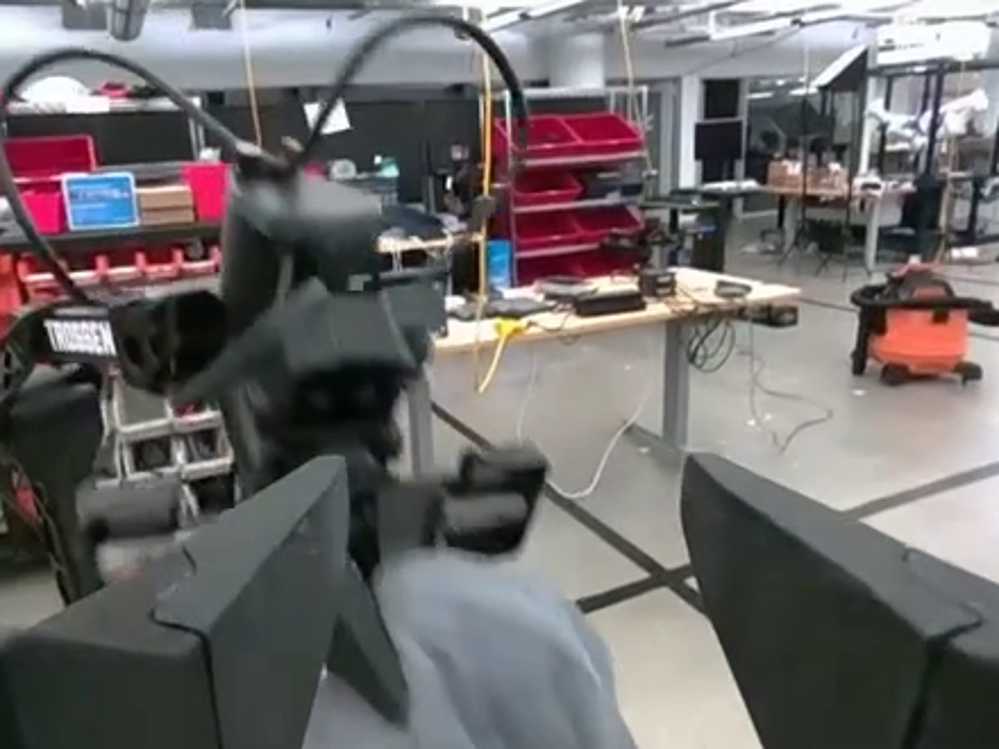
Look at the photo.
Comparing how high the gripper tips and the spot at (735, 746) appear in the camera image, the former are higher.
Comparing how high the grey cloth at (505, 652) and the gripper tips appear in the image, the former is lower.
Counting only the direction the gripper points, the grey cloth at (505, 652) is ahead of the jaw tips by 0.092 m.
